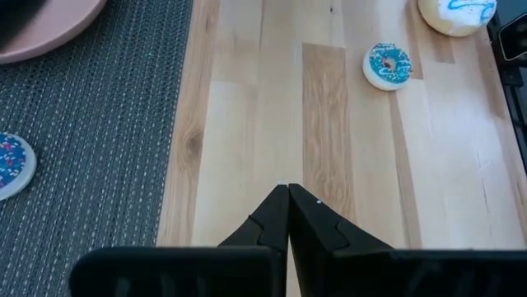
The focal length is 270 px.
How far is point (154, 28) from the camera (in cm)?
25.3
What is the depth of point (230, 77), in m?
0.249
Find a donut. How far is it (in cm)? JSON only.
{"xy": [387, 64], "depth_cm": 26.2}
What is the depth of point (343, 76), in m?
0.269
